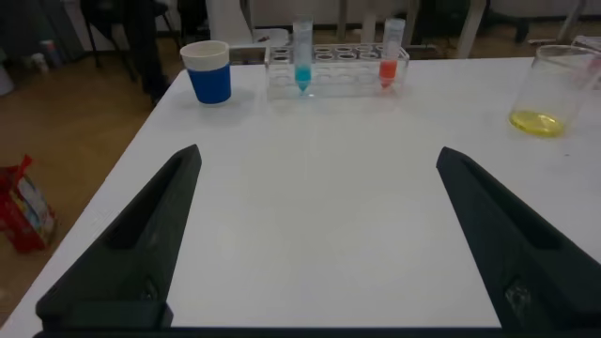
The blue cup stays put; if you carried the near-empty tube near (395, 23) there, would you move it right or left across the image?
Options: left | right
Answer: left
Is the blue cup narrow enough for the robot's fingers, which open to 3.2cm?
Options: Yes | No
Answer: No
